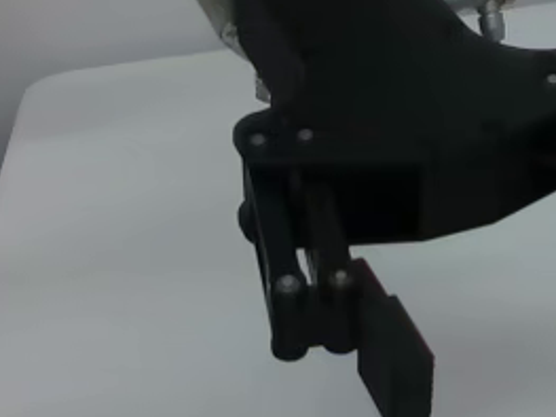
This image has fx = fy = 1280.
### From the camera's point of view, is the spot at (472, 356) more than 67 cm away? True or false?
False

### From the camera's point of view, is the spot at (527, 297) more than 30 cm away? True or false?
True

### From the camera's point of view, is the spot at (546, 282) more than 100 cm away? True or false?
False

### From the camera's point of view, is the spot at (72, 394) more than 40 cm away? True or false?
True

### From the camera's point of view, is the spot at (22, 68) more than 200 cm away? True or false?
False

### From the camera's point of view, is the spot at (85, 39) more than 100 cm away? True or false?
False

